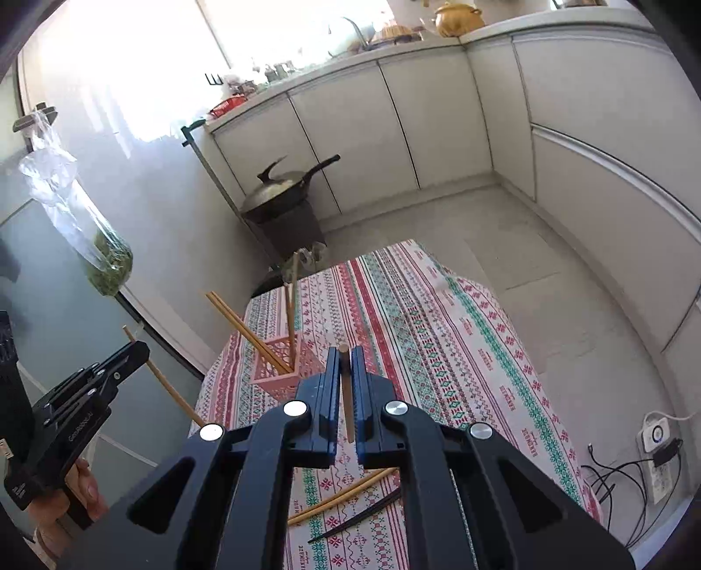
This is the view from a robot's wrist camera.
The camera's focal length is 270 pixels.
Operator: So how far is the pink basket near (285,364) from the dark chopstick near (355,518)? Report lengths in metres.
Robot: 0.247 m
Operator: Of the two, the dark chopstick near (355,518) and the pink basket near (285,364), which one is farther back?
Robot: The pink basket
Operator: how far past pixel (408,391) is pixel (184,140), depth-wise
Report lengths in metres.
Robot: 0.450 m
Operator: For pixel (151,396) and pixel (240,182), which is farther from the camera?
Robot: Pixel (240,182)
